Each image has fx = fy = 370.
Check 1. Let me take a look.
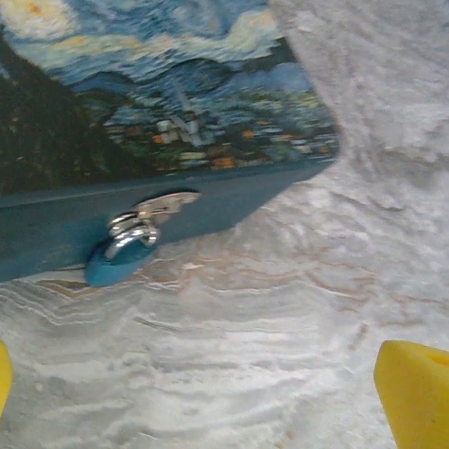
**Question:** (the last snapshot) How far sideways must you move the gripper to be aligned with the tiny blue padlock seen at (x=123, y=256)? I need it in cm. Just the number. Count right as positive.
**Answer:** -2.4

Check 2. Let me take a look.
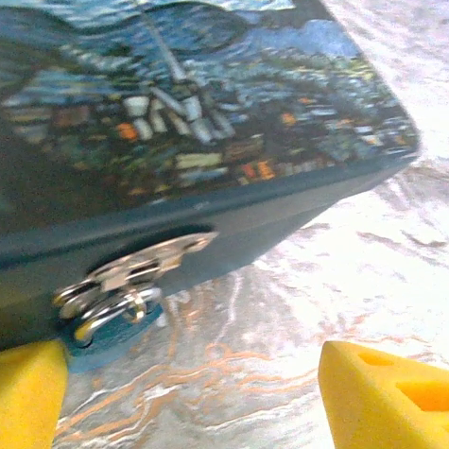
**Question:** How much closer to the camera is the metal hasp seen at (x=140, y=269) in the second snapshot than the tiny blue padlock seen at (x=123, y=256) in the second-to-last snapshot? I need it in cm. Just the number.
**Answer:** 6.7

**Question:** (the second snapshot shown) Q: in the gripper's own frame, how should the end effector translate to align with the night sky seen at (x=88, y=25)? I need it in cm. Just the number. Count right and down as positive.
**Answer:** (-1.9, -7.5)

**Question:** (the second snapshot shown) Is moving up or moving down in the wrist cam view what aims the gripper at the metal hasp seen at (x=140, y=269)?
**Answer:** up

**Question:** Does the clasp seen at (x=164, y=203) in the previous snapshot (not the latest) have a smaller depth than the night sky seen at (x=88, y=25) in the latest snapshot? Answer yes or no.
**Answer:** no

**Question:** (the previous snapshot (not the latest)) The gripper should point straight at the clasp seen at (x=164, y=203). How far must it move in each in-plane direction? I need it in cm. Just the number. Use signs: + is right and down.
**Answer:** (-0.8, -2.5)

